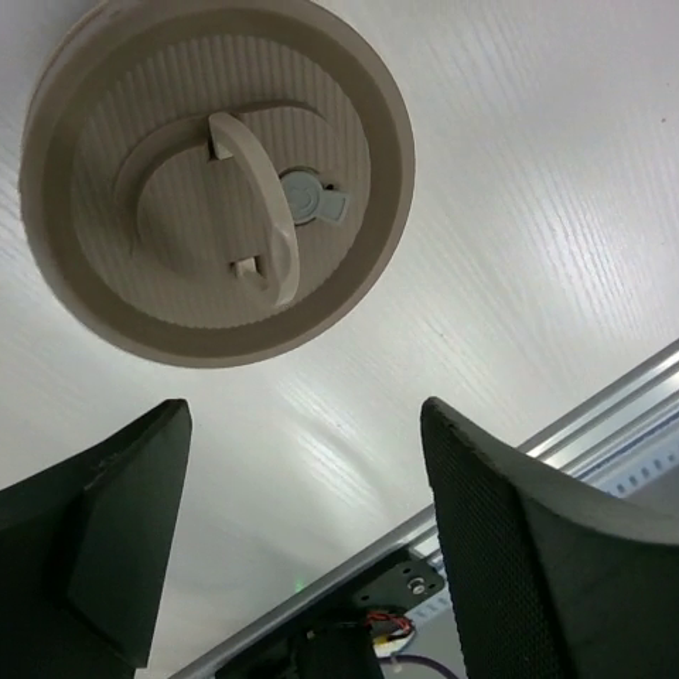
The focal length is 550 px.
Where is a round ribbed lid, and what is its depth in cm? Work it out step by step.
Position in the image: (215, 176)
Endpoints: (20, 183), (412, 183)
Apparent size = 412 − 20 = 392 px
Actual size ≈ 11.3 cm
Distance from the camera = focal length × actual size / apparent size = 550 × 11.3 / 392 = 15.9 cm
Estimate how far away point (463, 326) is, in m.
0.30
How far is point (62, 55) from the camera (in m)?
0.13
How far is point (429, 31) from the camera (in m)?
0.21
